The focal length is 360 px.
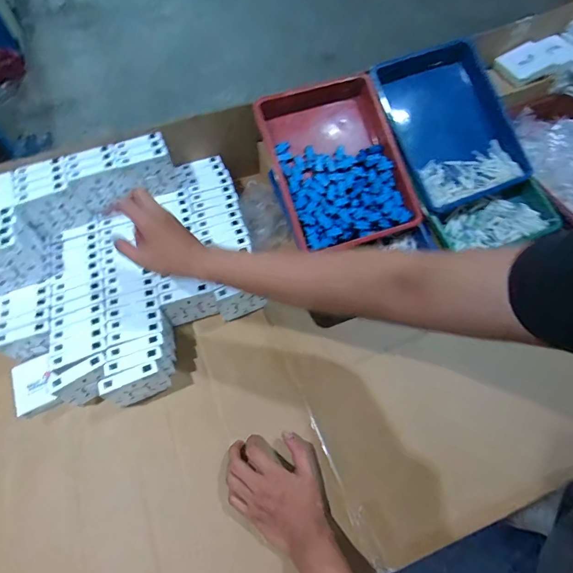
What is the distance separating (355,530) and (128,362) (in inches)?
15.82

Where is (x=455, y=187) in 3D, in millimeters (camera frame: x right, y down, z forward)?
(335, -198, 739)

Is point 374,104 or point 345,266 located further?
point 374,104

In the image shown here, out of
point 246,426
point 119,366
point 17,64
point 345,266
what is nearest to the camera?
point 345,266

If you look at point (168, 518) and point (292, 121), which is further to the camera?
point (292, 121)

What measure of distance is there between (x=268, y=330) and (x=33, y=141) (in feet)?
6.303

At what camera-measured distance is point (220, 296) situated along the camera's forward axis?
0.605m

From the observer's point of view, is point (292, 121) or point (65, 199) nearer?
point (65, 199)

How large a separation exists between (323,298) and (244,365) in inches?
9.22

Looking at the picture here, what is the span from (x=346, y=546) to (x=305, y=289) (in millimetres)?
357

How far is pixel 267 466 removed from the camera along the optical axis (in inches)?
19.79

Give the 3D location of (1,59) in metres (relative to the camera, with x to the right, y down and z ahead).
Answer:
(-1.656, -1.317, 2.026)

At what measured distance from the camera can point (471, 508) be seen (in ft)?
1.723

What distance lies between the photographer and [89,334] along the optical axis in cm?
55.1

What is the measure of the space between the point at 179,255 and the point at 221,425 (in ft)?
0.964

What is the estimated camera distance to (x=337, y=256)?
0.436 meters

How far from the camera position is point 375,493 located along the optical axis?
0.546 meters

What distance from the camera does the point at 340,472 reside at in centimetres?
55.9

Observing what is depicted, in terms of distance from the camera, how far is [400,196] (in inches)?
27.47

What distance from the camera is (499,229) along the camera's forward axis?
0.736 metres

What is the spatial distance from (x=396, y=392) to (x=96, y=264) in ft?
1.799

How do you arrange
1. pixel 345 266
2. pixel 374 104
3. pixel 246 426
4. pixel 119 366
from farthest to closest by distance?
pixel 374 104
pixel 246 426
pixel 119 366
pixel 345 266

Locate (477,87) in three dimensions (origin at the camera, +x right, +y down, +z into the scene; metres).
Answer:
(0.365, -0.383, 0.712)
